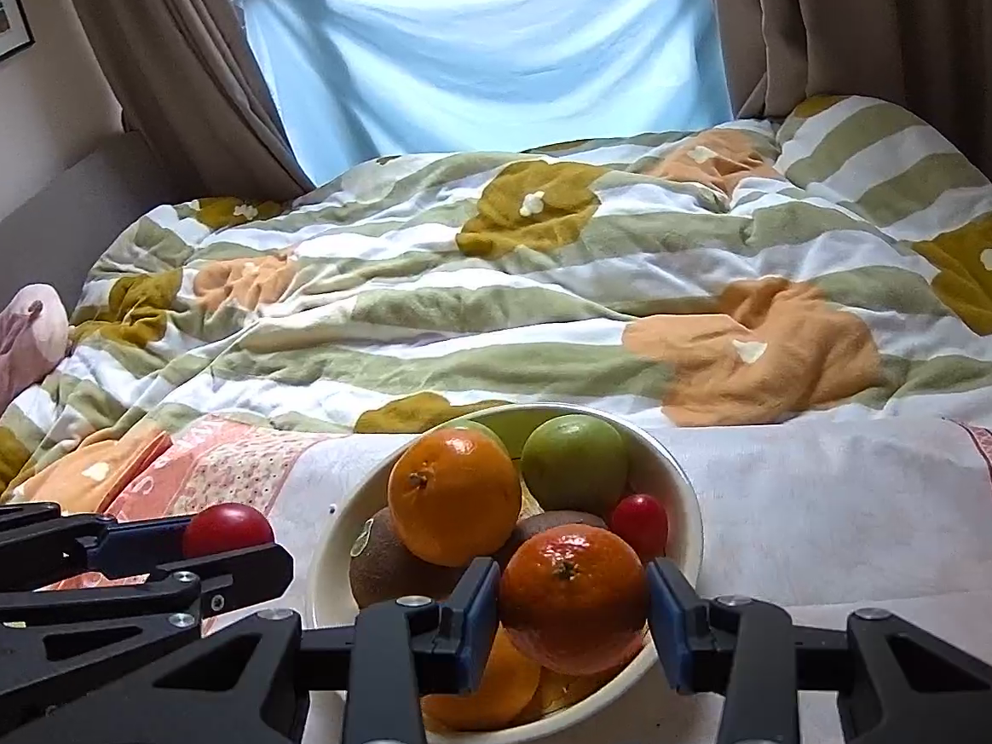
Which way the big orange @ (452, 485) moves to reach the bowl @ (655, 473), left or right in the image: right.
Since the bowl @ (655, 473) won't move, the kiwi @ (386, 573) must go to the right in the image to meet it.
